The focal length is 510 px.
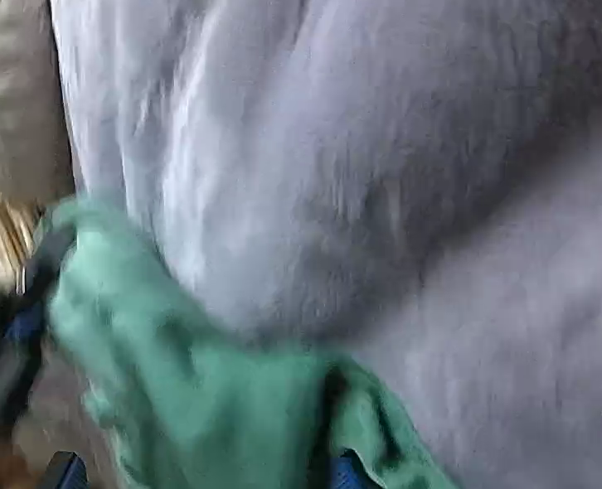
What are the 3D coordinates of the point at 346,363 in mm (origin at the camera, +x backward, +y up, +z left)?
(-124, -29, -12)

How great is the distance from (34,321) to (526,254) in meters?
0.20

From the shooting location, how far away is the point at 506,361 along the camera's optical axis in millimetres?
83

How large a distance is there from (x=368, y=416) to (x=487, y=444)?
0.110 ft

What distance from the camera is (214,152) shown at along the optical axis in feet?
0.47

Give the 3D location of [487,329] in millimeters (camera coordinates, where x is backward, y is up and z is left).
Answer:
(-86, -14, -34)

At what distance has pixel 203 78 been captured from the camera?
0.457ft

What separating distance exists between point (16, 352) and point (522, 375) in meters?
0.20

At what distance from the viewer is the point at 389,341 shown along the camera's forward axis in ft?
0.36

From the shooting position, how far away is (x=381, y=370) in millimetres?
115

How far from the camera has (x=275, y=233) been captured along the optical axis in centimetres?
12.9

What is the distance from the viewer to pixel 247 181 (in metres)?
0.13

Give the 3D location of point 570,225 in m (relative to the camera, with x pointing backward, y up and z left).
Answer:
(-0.071, 0.004, -0.042)

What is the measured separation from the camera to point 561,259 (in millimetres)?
71

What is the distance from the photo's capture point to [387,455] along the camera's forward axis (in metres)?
0.11

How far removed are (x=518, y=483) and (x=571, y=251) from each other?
0.04 m
